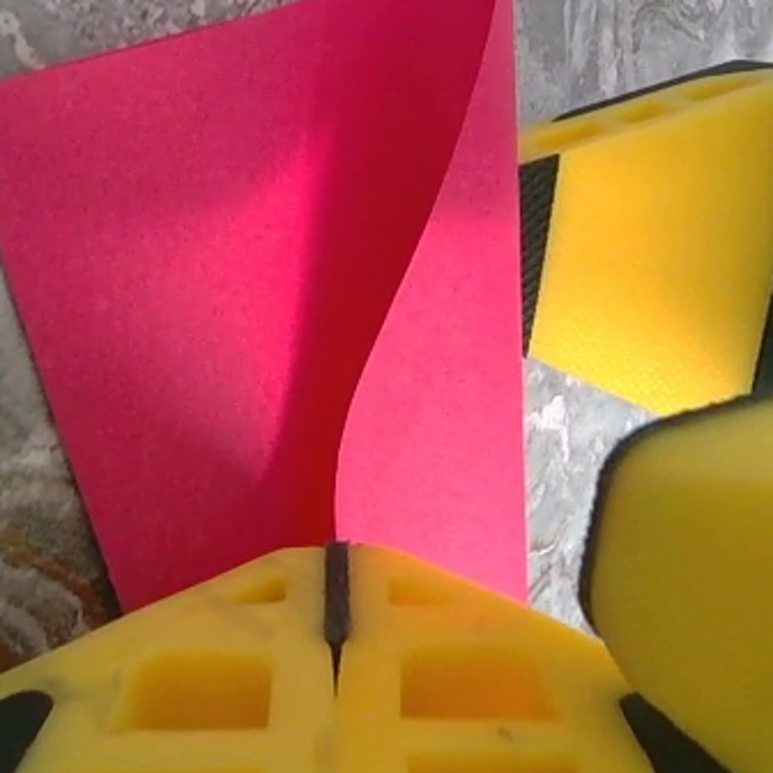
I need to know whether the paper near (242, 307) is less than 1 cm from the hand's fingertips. No.
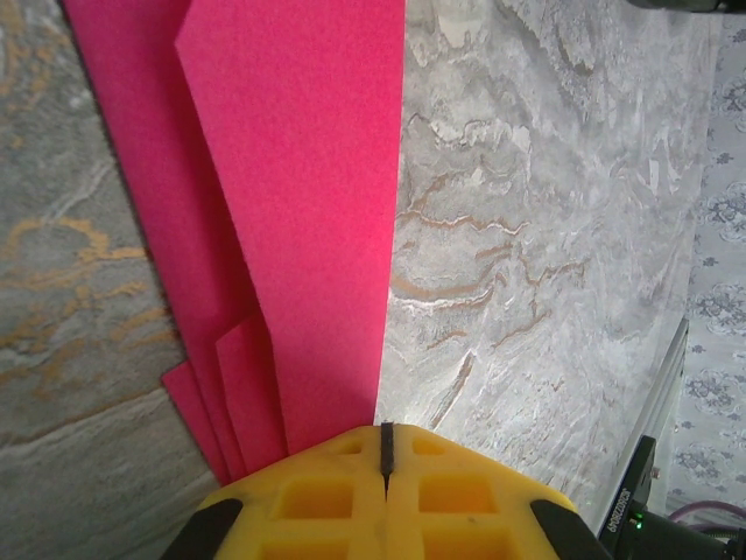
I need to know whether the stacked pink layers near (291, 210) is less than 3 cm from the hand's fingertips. No.
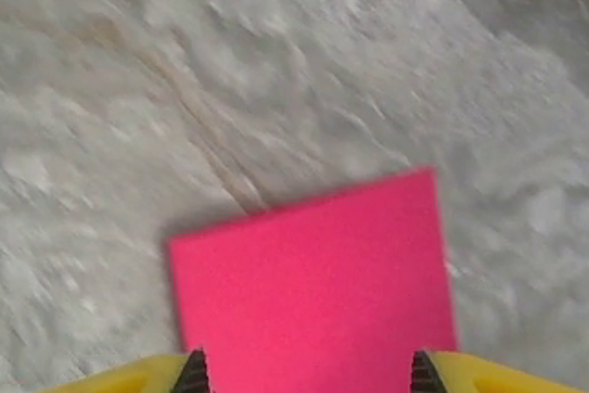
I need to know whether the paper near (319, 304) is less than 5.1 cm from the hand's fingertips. No.
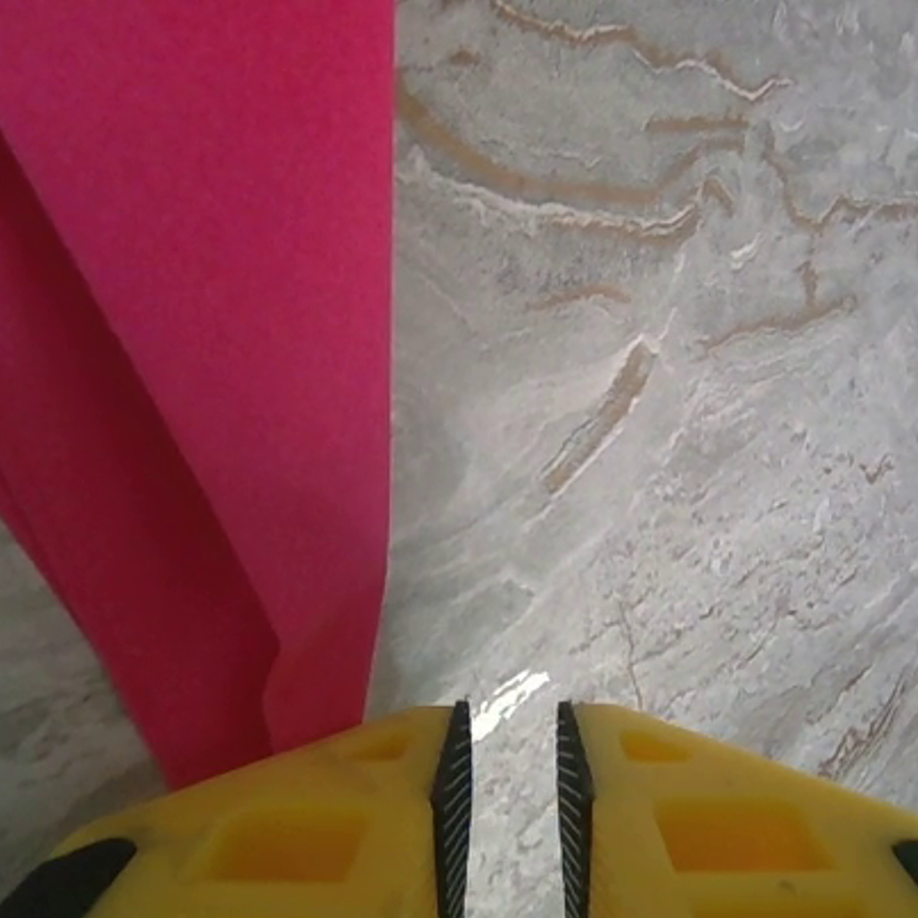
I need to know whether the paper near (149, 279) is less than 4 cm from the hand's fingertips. No.
